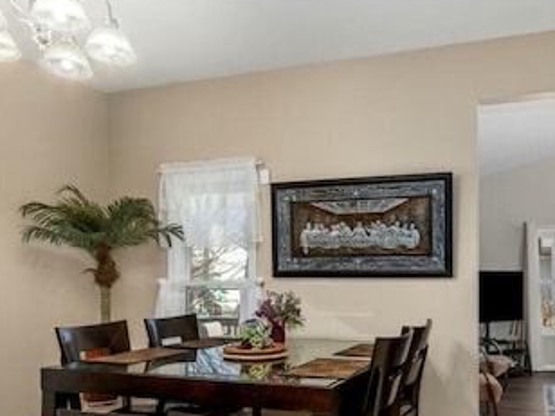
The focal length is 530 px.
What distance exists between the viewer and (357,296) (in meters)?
3.35

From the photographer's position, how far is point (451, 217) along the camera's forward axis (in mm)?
3073

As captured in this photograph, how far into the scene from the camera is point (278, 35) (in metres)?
3.28

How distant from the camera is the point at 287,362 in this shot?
2446 millimetres

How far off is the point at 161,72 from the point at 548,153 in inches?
205

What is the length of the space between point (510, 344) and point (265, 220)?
4.63 meters

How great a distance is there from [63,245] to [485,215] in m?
5.60

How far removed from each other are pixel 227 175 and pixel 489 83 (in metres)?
1.86

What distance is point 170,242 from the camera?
4.01 m

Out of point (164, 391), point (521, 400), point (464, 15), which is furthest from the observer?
point (521, 400)

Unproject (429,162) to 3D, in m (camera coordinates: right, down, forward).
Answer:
(0.95, -0.28, 3.21)

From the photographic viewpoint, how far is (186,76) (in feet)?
13.4

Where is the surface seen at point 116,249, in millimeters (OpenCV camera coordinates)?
(-1174, 337, 4226)

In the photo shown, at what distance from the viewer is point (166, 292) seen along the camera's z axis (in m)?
4.03

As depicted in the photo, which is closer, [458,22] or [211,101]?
[458,22]

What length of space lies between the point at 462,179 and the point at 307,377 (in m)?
1.69

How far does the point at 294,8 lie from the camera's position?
9.67ft

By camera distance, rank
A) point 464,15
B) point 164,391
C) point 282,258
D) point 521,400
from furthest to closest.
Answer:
point 521,400 → point 282,258 → point 464,15 → point 164,391

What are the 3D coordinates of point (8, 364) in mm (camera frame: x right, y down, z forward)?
(-1667, 1014, 3581)

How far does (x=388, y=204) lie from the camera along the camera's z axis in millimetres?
3276

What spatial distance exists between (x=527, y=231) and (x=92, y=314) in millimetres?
5630

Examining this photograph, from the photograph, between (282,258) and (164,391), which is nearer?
(164,391)

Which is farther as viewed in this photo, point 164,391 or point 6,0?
point 6,0
